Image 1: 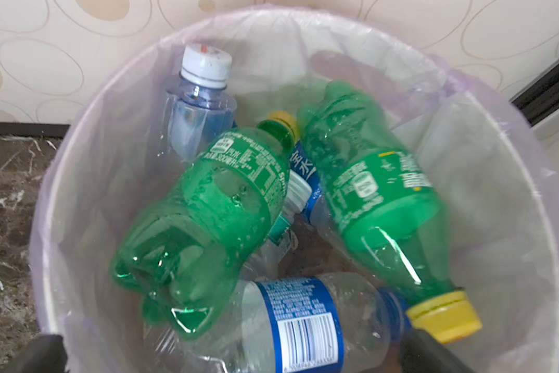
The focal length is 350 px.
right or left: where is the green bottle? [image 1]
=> Right
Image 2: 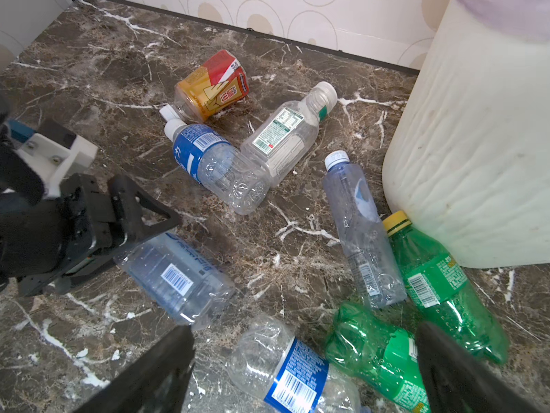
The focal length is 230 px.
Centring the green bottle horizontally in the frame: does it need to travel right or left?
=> Left
